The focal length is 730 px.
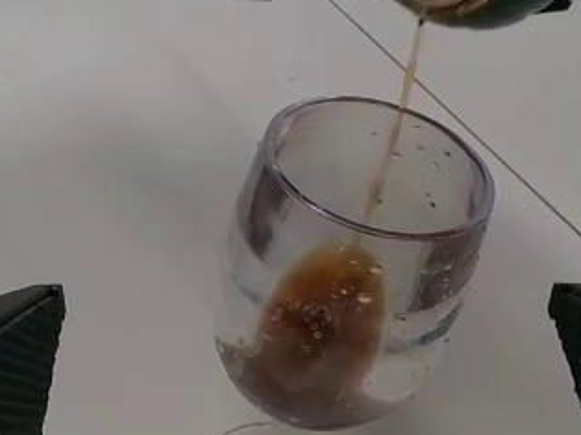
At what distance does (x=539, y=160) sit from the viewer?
465 mm

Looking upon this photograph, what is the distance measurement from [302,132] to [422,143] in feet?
0.107

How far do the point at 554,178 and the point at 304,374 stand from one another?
12.11 inches

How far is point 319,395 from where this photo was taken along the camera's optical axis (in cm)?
20.0

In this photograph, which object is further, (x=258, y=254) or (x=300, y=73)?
(x=300, y=73)

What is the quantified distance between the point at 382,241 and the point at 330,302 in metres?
0.022

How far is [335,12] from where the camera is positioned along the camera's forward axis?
56.4 centimetres

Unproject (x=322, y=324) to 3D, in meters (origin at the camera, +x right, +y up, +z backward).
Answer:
(0.008, -0.028, -0.190)

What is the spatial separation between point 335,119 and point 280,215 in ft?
0.101

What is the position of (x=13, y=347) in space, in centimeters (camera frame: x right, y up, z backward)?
(-3.1, -1.4, -7.9)

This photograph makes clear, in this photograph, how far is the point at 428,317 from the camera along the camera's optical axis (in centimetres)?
19.4

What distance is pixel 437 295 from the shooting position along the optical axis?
19.1cm

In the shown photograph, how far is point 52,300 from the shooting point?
92 mm

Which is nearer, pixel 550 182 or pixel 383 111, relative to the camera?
pixel 383 111

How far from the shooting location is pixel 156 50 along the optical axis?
50.1 cm

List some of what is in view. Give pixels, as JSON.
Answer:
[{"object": "wine glass", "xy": [345, 295]}]

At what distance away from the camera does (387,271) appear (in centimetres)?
18.2
